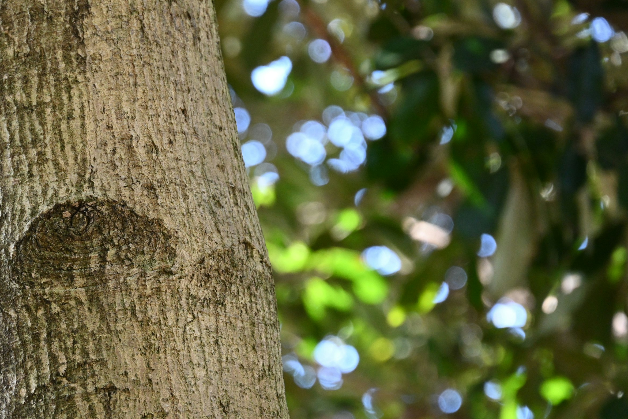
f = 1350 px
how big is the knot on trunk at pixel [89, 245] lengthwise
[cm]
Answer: 8.5 centimeters
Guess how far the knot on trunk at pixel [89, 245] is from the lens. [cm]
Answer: 73.3 centimeters
